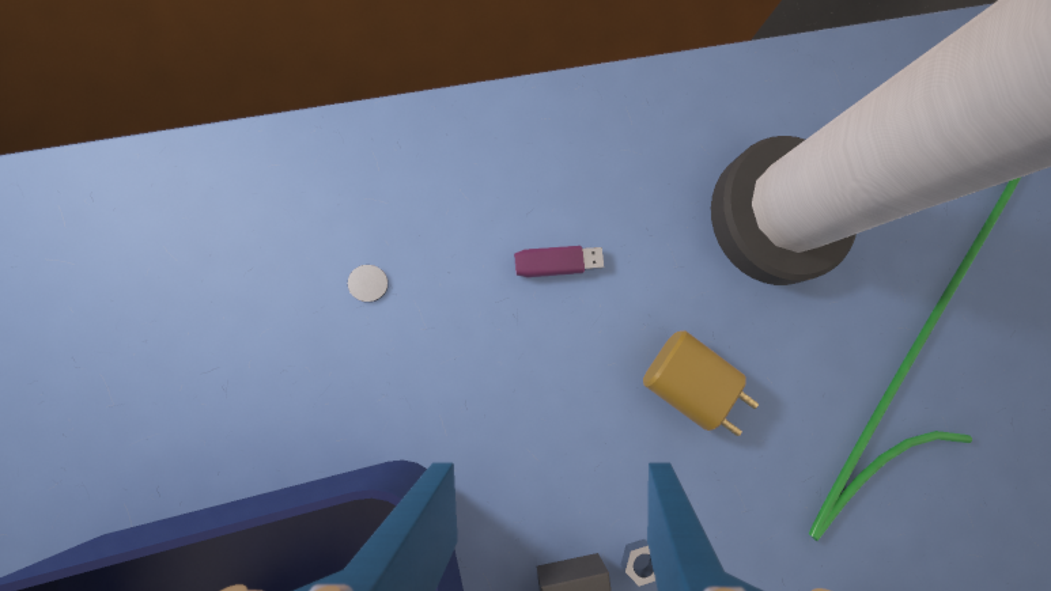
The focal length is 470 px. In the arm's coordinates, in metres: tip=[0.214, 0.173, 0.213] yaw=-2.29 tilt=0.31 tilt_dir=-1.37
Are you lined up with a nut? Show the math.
Nut: at (630, 559)
Where the gripper would land: (522, 435)
Gap right in the picture ~ 0.059 m
Gap up in the picture ~ -0.067 m
Picture right, in the arm's axes = (cos(yaw), sin(yaw)) = (cos(-2.29), sin(-2.29)) = (-0.659, -0.752)
Picture up, in the arm's axes = (-sin(yaw), cos(yaw)) = (0.752, -0.659)
Move = gap right * picture right + gap up * picture up = 0.059 * (-0.659, -0.752) + (-0.067) * (0.752, -0.659) = (-0.089, 0.000) m
Target = tip + move = (0.214, 0.173) + (-0.089, 0.000) = (0.125, 0.173) m
Distance to move = sqrt((-0.089)**2 + 0.000**2) = 0.089 m
Lined up (within 0.02 m)? 0.089 >= 0.02, so no
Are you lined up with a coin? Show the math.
Coin: at (367, 283)
Where the gripper would land: (522, 435)
Gap right in the picture ~ -0.084 m
Gap up in the picture ~ 0.082 m
Picture right, in the arm's axes = (cos(yaw), sin(yaw)) = (cos(-2.29), sin(-2.29)) = (-0.659, -0.752)
Picture up, in the arm's axes = (-sin(yaw), cos(yaw)) = (0.752, -0.659)
Move = gap right * picture right + gap up * picture up = -0.084 * (-0.659, -0.752) + 0.082 * (0.752, -0.659) = (0.117, 0.009) m
Target = tip + move = (0.214, 0.173) + (0.117, 0.009) = (0.331, 0.182) m
Distance to move = sqrt(0.117**2 + 0.009**2) = 0.117 m
Lined up (within 0.02 m)? 0.117 >= 0.02, so no
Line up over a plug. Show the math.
Plug: at (558, 261)
Where the gripper would land: (522, 435)
Gap right in the picture ~ 0.018 m
Gap up in the picture ~ 0.097 m
Picture right, in the arm's axes = (cos(yaw), sin(yaw)) = (cos(-2.29), sin(-2.29)) = (-0.659, -0.752)
Picture up, in the arm's axes = (-sin(yaw), cos(yaw)) = (0.752, -0.659)
Move = gap right * picture right + gap up * picture up = 0.018 * (-0.659, -0.752) + 0.097 * (0.752, -0.659) = (0.061, -0.077) m
Target = tip + move = (0.214, 0.173) + (0.061, -0.077) = (0.275, 0.096) m
Distance to move = sqrt(0.061**2 + (-0.077)**2) = 0.098 m
Already lined up (within 0.02 m)? 0.098 >= 0.02, so no
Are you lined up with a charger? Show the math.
Charger: at (696, 382)
Where the gripper would land: (522, 435)
Gap right in the picture ~ 0.094 m
Gap up in the picture ~ 0.029 m
Picture right, in the arm's axes = (cos(yaw), sin(yaw)) = (cos(-2.29), sin(-2.29)) = (-0.659, -0.752)
Picture up, in the arm's axes = (-sin(yaw), cos(yaw)) = (0.752, -0.659)
Move = gap right * picture right + gap up * picture up = 0.094 * (-0.659, -0.752) + 0.029 * (0.752, -0.659) = (-0.040, -0.090) m
Target = tip + move = (0.214, 0.173) + (-0.040, -0.090) = (0.174, 0.083) m
Distance to move = sqrt((-0.040)**2 + (-0.090)**2) = 0.098 m
Lined up (within 0.02 m)? 0.098 >= 0.02, so no
